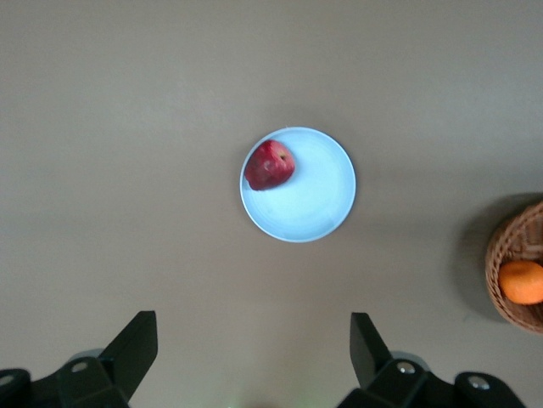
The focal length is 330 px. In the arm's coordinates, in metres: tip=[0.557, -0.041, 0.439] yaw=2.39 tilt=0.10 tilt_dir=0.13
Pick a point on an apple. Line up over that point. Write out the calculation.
Apple: at (271, 166)
Where the gripper would land: (284, 201)
Error right in the image ≈ -0.018 m
Error up in the image ≈ 0.066 m
Image right, in the arm's axes = (cos(yaw), sin(yaw)) = (cos(2.39), sin(2.39)) = (-0.731, 0.683)
Image up, in the arm's axes = (-sin(yaw), cos(yaw)) = (-0.683, -0.731)
Move = error right × image right + error up × image up = -0.018 × (-0.731, 0.683) + 0.066 × (-0.683, -0.731) = (-0.032, -0.061) m
Goal = tip + move = (0.557, -0.041) + (-0.032, -0.061) = (0.525, -0.102) m
Length of the move = √((-0.032)² + (-0.061)²) = 0.069 m
Already lined up (within 0.02 m)? 0.069 ≥ 0.02, so no
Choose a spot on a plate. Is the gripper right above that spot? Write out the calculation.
Plate: at (314, 196)
Where the gripper would land: (284, 201)
Error right in the image ≈ 0.053 m
Error up in the image ≈ 0.009 m
Image right, in the arm's axes = (cos(yaw), sin(yaw)) = (cos(2.39), sin(2.39)) = (-0.731, 0.683)
Image up, in the arm's axes = (-sin(yaw), cos(yaw)) = (-0.683, -0.731)
Move = error right × image right + error up × image up = 0.053 × (-0.731, 0.683) + 0.009 × (-0.683, -0.731) = (-0.045, 0.030) m
Goal = tip + move = (0.557, -0.041) + (-0.045, 0.030) = (0.512, -0.011) m
Length of the move = √((-0.045)² + 0.030²) = 0.054 m
Lined up (within 0.02 m)? 0.054 ≥ 0.02, so no
